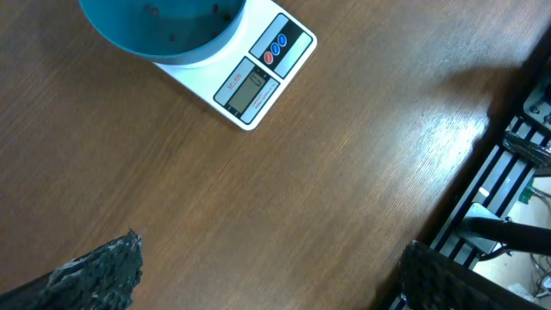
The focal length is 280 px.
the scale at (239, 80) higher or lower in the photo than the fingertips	higher
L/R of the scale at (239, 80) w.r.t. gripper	left
